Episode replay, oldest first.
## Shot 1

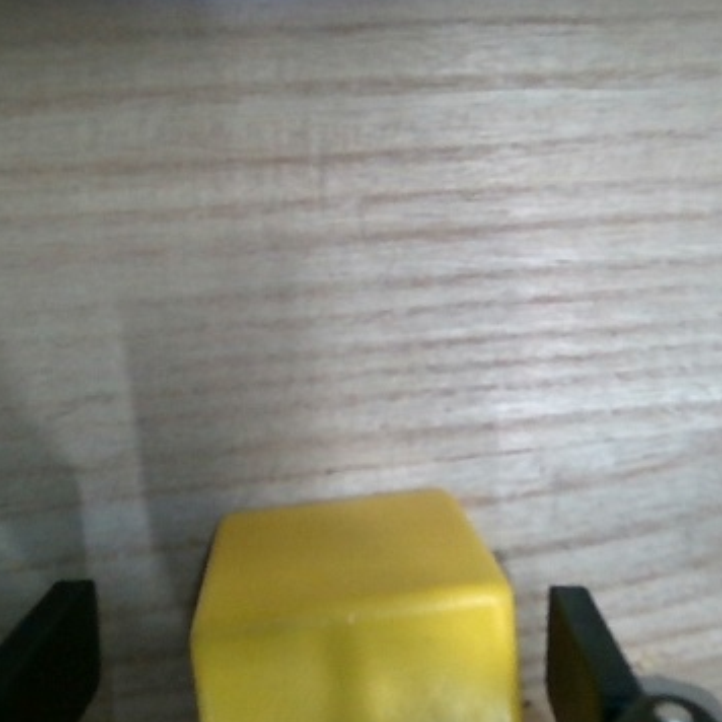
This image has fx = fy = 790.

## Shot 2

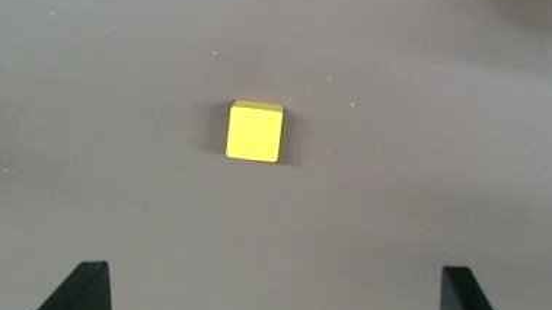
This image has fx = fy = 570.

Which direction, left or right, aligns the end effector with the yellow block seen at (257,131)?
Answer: left
